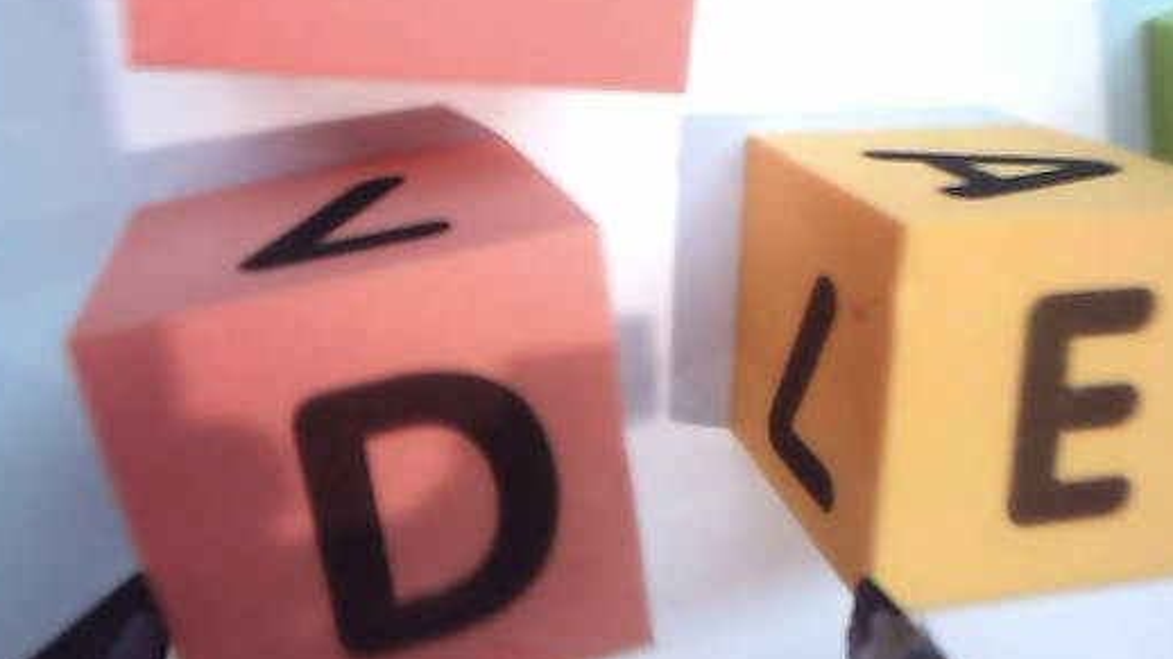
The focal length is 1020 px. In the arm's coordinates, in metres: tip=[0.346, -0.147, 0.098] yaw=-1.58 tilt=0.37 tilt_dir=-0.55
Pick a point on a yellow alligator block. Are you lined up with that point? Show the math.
Yellow alligator block: pixel (1004, 331)
Spot straight below the gripper: (489, 538)
Gap right in the picture ≈ 0.058 m
Gap up in the picture ≈ 0.021 m
Picture right, in the arm's axes = (cos(yaw), sin(yaw)) = (cos(-1.58), sin(-1.58)) = (-0.009, -1.000)
Picture up, in the arm's axes = (-sin(yaw), cos(yaw)) = (1.000, -0.009)
Move = gap right · picture right + gap up · picture up = 0.058 · (-0.009, -1.000) + 0.021 · (1.000, -0.009) = (0.020, -0.058) m
New position = tip + move = (0.346, -0.147) + (0.020, -0.058) = (0.366, -0.205) m
Length of the move = √(0.020² + (-0.058)²) = 0.061 m
Lined up (within 0.02 m)? 0.061 ≥ 0.02, so no
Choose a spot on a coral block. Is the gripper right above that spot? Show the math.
Coral block: pixel (349, 381)
Spot straight below the gripper: (489, 538)
Gap right in the picture ≈ -0.014 m
Gap up in the picture ≈ 0.018 m
Picture right, in the arm's axes = (cos(yaw), sin(yaw)) = (cos(-1.58), sin(-1.58)) = (-0.009, -1.000)
Picture up, in the arm's axes = (-sin(yaw), cos(yaw)) = (1.000, -0.009)
Move = gap right · picture right + gap up · picture up = -0.014 · (-0.009, -1.000) + 0.018 · (1.000, -0.009) = (0.018, 0.014) m
New position = tip + move = (0.346, -0.147) + (0.018, 0.014) = (0.364, -0.133) m
Length of the move = √(0.018² + 0.014²) = 0.023 m
Lined up (within 0.02 m)? 0.023 ≥ 0.02, so no
